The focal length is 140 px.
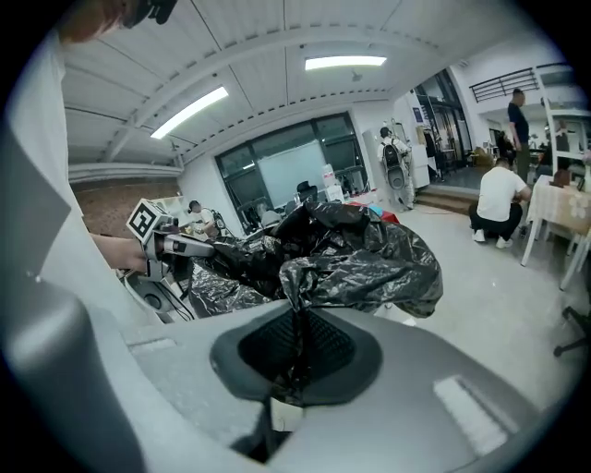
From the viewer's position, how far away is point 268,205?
138.17 inches

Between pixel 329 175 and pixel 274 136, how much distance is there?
5.741 feet

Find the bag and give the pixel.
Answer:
(361, 259)

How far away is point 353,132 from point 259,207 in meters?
3.157

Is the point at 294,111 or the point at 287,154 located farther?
the point at 287,154

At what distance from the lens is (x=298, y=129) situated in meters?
3.038

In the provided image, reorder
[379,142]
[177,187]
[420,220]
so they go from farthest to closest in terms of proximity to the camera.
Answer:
[177,187], [379,142], [420,220]

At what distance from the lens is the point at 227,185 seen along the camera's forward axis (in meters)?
3.310

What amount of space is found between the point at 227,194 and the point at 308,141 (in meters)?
2.448

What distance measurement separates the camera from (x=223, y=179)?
3.225 m

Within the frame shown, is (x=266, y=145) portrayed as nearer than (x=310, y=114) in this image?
No

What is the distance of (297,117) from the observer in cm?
271.2

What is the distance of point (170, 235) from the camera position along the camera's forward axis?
22.9 centimetres

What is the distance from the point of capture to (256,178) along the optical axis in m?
3.339

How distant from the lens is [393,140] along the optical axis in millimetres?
2021

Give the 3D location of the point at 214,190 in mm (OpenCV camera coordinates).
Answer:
(-2041, -1035, 3040)

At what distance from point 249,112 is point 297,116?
1.089m

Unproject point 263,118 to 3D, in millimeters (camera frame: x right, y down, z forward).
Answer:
(-776, -2571, 2572)
